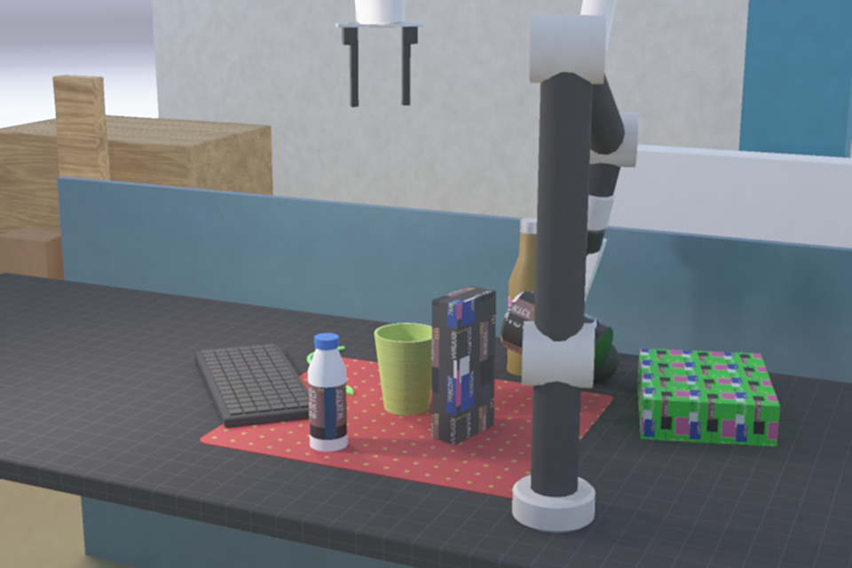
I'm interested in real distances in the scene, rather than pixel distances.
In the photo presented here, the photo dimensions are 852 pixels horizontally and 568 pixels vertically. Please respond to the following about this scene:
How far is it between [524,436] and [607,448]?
4.34 inches

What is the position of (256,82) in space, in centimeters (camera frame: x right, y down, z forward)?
(-87.0, -103.9, 647.7)

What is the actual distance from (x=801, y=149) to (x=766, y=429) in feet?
7.715

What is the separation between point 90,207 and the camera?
101.31 inches

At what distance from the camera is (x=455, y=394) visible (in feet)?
5.227

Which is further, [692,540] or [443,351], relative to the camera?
[443,351]

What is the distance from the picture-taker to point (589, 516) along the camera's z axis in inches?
54.58

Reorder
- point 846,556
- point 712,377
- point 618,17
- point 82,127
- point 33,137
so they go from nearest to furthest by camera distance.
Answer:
1. point 846,556
2. point 712,377
3. point 82,127
4. point 33,137
5. point 618,17

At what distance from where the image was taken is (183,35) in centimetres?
673.5

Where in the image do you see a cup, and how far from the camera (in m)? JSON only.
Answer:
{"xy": [405, 366], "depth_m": 1.687}

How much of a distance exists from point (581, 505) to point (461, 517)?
0.138 m

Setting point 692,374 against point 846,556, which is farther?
point 692,374

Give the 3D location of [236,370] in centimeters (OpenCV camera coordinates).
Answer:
(-27.8, 12.7, 185.0)

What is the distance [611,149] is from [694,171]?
1395mm

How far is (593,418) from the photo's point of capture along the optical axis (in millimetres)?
1704

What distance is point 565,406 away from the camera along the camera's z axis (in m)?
1.354

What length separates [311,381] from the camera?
157.7cm

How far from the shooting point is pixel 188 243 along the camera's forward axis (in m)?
2.496

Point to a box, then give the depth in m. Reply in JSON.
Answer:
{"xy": [706, 398], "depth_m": 1.624}
